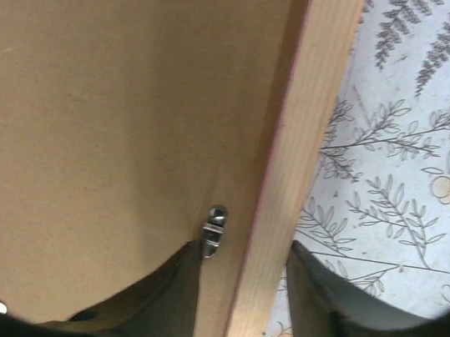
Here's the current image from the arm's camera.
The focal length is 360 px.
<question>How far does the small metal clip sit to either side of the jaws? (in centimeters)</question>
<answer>Left: 1.3cm.</answer>
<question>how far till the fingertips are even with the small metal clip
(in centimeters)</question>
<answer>~0.8cm.</answer>
